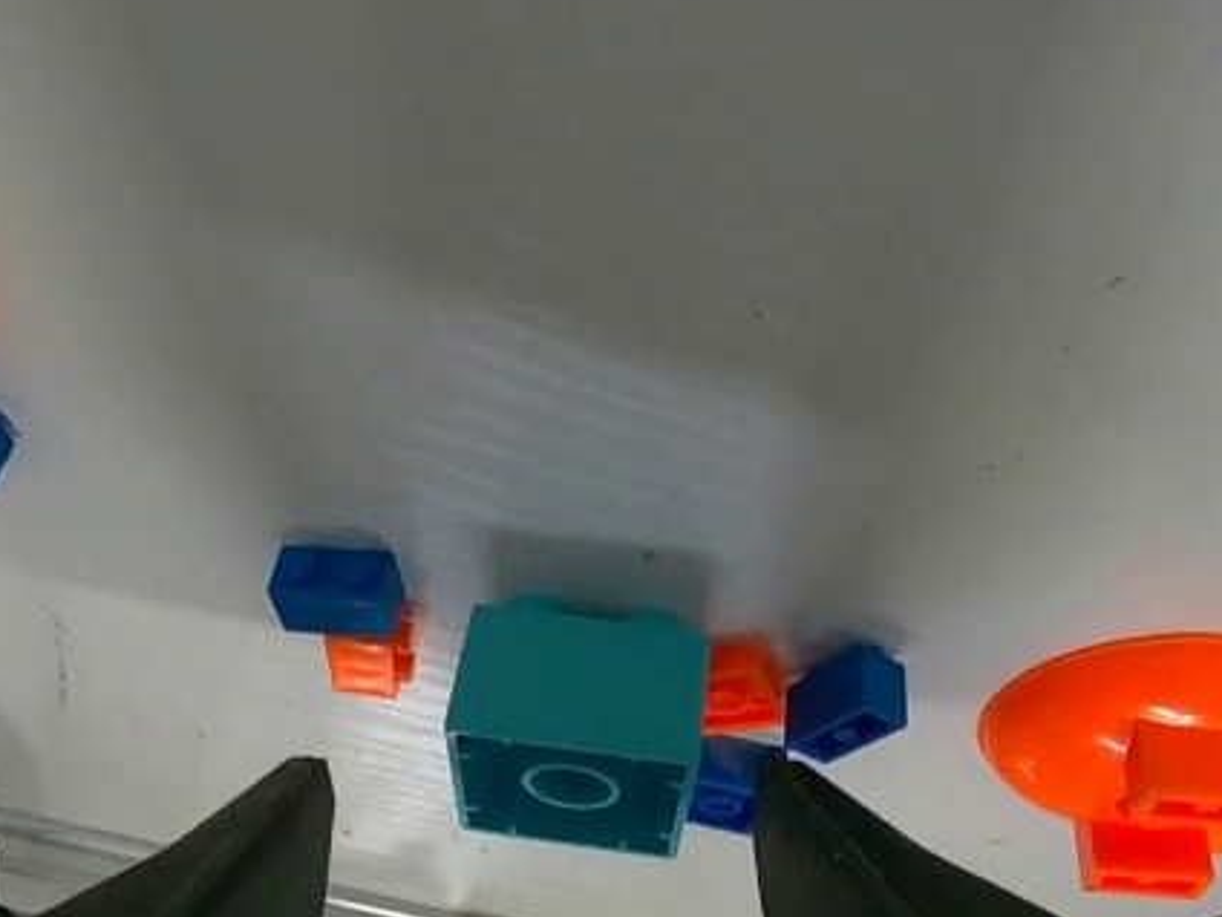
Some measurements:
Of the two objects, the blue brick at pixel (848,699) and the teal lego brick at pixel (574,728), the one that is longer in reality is the teal lego brick.
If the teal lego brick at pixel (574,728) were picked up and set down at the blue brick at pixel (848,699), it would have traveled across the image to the right.
